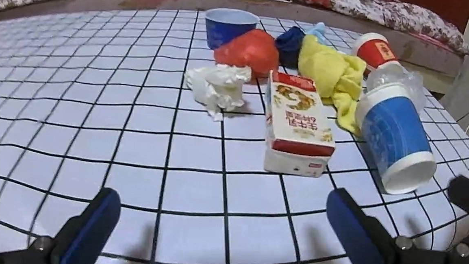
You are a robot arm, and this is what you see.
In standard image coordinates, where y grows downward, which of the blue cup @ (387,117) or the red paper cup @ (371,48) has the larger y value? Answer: The blue cup.
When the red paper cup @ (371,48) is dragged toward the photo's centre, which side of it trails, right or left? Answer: Right.
